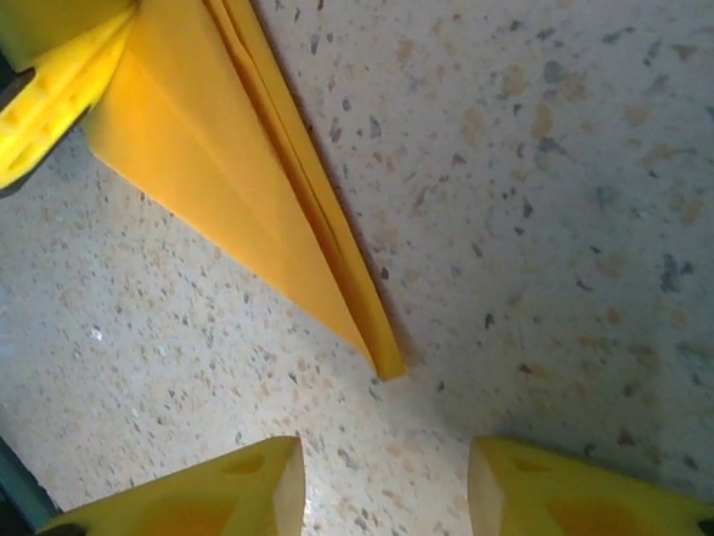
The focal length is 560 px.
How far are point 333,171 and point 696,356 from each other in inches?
2.62

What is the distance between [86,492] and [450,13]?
270 millimetres

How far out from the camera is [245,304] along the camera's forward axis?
136mm

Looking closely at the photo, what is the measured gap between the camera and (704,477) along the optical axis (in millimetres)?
69

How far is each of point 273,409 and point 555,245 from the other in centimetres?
8.5

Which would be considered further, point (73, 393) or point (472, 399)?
point (73, 393)

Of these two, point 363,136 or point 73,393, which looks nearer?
point 363,136

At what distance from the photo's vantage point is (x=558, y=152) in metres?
0.07

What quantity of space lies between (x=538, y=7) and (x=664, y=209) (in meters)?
0.03

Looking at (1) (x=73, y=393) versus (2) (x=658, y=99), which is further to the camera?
(1) (x=73, y=393)

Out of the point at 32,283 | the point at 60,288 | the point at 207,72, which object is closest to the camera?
the point at 207,72

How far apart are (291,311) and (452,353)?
42 mm

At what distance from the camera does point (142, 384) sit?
192 mm

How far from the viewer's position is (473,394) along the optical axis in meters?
0.09

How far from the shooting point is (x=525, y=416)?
8.6 cm

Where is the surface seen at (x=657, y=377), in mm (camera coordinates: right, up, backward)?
(39, -14, -71)

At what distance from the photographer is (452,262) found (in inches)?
3.56

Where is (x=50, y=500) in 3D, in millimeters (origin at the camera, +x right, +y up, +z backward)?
(-175, -134, -329)

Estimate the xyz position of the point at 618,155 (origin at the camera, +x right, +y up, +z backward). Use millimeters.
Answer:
(33, 14, -69)

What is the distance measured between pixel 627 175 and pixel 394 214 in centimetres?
3.9

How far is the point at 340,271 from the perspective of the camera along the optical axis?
0.11 m

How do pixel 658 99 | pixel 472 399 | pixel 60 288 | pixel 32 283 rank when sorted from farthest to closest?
pixel 32 283 > pixel 60 288 > pixel 472 399 > pixel 658 99

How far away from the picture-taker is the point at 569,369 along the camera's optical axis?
0.261 feet
